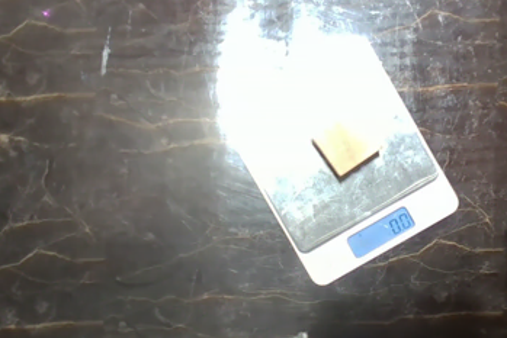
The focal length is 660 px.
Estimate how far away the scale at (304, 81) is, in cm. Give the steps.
Real size ≈ 17.4 cm
Opposite edges: (252, 12), (388, 248)
Apparent size = √((388 − 252)² + (248 − 12)²) = 272 px
Distance from the camera = focal length × real size / apparent size = 660 × 17.4 / 272 = 42.2 cm
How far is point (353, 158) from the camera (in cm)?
39.1
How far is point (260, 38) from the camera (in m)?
0.421
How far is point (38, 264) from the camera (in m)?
0.426
